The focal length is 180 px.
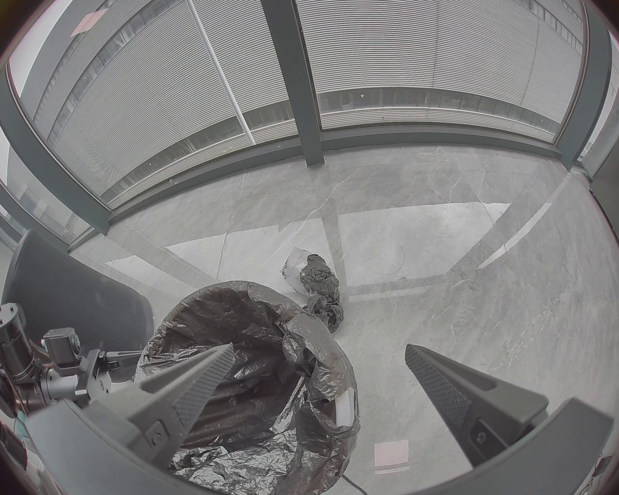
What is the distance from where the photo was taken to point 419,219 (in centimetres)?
42.3

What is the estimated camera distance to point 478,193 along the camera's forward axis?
419 millimetres

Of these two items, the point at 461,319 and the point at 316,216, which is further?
the point at 316,216

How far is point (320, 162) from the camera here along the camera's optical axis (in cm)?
61.9

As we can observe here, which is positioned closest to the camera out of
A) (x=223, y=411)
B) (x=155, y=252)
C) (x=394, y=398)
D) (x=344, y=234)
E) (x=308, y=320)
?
(x=308, y=320)

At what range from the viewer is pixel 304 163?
64.2cm

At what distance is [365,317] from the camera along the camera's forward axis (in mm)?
347

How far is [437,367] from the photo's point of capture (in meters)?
0.056

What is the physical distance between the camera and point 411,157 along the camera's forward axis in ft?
1.783

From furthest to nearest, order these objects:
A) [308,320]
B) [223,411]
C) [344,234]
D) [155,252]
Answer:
[155,252] > [344,234] > [223,411] > [308,320]

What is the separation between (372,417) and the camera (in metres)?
0.246

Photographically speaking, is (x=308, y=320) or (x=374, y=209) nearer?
(x=308, y=320)

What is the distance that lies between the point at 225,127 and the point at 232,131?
0.032 metres

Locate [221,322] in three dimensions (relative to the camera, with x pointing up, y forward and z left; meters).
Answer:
(-0.086, 0.194, 0.104)

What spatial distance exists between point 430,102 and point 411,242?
600 millimetres

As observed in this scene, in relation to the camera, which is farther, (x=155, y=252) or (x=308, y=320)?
(x=155, y=252)

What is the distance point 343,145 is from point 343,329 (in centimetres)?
62.0

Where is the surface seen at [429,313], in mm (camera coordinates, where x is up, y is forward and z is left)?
(-134, 317, -246)

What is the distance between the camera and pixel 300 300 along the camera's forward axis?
0.394 m

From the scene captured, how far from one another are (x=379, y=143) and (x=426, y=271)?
51.0 cm

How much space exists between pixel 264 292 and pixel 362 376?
27.7 centimetres

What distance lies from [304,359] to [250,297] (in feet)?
0.240

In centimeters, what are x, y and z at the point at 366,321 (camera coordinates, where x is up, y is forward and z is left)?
(-14.9, 34.2, -11.5)
